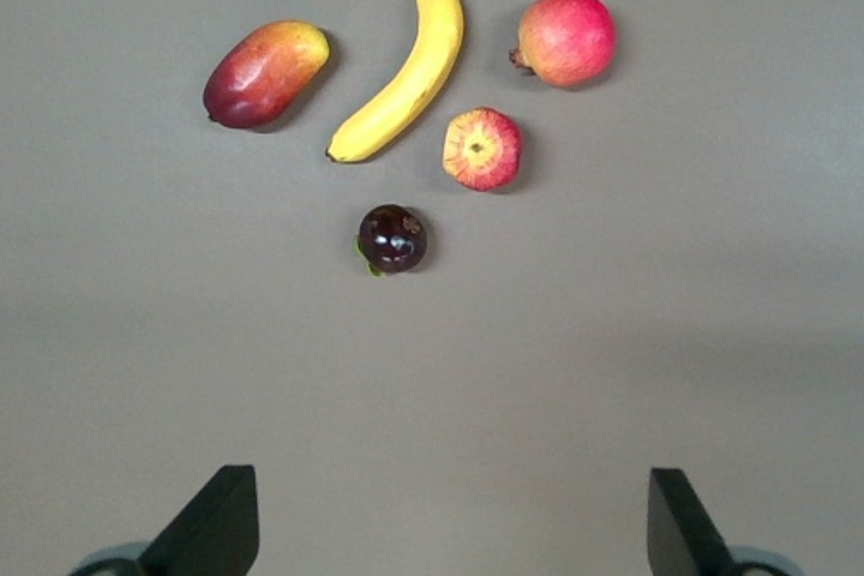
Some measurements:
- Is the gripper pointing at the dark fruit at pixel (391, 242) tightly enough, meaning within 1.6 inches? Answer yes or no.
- no
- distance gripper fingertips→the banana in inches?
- approx 17.6 inches
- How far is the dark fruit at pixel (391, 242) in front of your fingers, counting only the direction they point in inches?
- 16.0 inches in the pointing direction.
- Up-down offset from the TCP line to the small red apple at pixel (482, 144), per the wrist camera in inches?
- Move 4.5 inches up.
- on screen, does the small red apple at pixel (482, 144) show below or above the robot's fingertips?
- In the frame, the small red apple at pixel (482, 144) is above the robot's fingertips.
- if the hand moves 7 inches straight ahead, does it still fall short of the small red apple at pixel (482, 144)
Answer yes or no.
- yes
